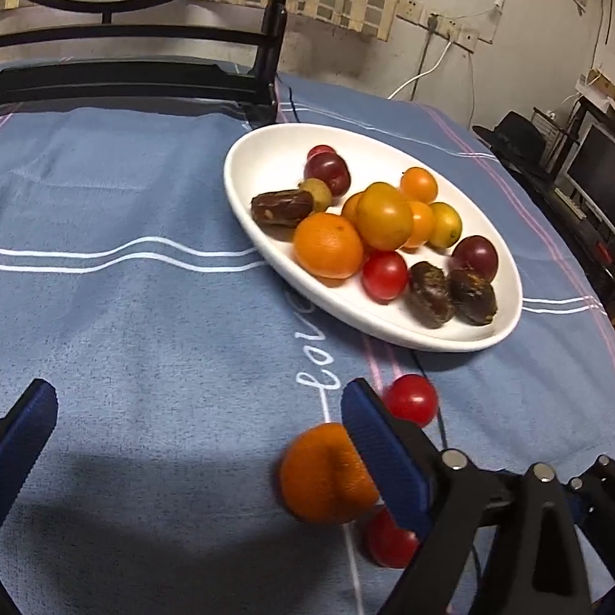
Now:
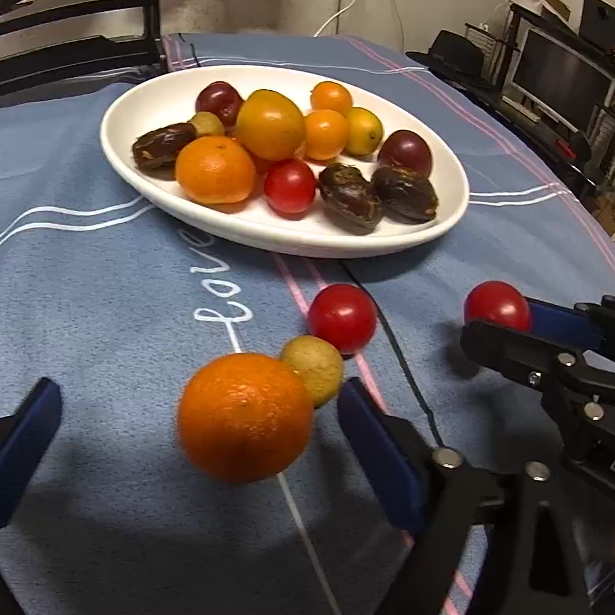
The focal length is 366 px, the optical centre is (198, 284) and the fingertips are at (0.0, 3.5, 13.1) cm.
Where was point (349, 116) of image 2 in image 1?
[437, 211]
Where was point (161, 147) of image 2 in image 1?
[283, 211]
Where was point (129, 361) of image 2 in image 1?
[238, 410]
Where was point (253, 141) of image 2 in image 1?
[369, 231]
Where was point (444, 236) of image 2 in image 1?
[497, 343]
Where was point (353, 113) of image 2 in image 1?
[440, 209]
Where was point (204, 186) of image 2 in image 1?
[319, 261]
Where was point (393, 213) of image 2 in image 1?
[460, 314]
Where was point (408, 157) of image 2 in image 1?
[479, 263]
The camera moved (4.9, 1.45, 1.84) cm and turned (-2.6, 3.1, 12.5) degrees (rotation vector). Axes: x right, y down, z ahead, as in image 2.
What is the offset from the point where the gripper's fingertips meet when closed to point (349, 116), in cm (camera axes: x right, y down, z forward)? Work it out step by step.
Same point in image 1: (437, 211)
Lens distortion: too large to triangulate
Depth ≈ 23.0 cm
Right of the camera ≈ 11.1 cm
Down from the camera ≈ -12.3 cm
Offset = (right, down, depth) - fingertips = (11.1, -12.3, 23.0) - (0.0, 3.5, 13.1) = (11.1, -15.8, 9.9) cm
Between the fingers? no
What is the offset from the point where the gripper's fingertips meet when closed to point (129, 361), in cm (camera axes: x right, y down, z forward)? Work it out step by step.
Same point in image 1: (238, 410)
Lens distortion: small
Without the rotation = (238, 410) rotated by (2.6, -3.1, -12.5) degrees = (242, 382)
Shift in x = 242 - 129 = 113 px
Pixels from centre = 242 - 198 = 44 px
Depth = (focal length * move right - pixels from centre * move ahead) / shift = (366 * 4.9 - 44 * 1.84) / 113 = (1793.4 - 80.96) / 113 = 1712.44 / 113 = 15.2 cm
Right of the camera = (x - centre x) * depth / focal length = (129 - 198) * 15.2 / 366 = -2.9 cm
Down from the camera = (y - centre y) * depth / focal length = (361 - 284) * 15.2 / 366 = 3.2 cm
Offset = (right, down, depth) - fingertips = (-2.9, 3.2, 15.2) - (0.0, 3.5, 13.1) = (-2.9, -0.3, 2.1) cm
Between the fingers? no
